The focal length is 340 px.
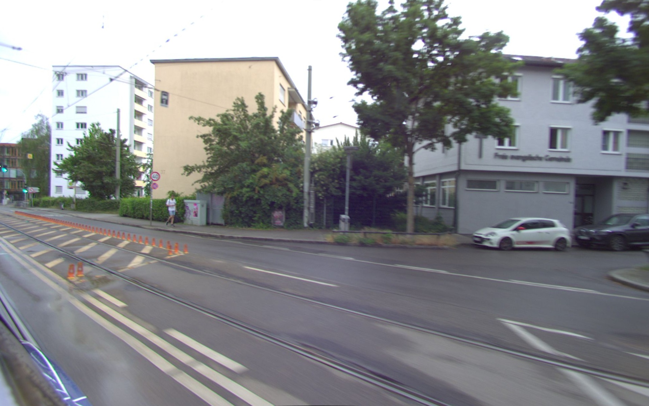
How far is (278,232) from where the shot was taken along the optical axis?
59.1ft

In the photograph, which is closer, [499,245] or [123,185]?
[499,245]

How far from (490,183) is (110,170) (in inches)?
1496

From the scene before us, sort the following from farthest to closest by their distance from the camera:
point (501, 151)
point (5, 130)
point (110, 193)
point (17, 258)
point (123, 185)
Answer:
point (123, 185)
point (110, 193)
point (5, 130)
point (501, 151)
point (17, 258)

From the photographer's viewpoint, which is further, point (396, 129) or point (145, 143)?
point (145, 143)

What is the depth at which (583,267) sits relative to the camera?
10.8 meters

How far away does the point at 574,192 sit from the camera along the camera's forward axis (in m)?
20.1

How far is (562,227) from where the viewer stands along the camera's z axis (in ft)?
49.1

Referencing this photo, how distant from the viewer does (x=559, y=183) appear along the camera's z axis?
2024cm

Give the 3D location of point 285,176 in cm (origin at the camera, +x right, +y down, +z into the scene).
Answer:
(-190, -139, 1897)

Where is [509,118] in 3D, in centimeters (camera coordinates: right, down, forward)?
(771, -325, 1364)

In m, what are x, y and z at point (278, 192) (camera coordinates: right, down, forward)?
(-2.35, -0.52, 19.09)

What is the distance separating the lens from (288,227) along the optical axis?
63.6 ft

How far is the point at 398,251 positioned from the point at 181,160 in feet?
67.9

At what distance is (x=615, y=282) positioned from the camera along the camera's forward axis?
828cm

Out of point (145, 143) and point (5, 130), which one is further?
point (145, 143)

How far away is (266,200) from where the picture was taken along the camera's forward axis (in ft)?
62.9

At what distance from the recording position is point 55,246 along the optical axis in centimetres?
1133

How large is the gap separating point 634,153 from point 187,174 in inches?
1100

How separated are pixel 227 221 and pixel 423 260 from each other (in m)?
13.6

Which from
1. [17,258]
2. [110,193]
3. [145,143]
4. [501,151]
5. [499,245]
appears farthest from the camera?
[145,143]

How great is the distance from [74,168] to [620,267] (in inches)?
1981

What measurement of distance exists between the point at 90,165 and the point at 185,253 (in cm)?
3305
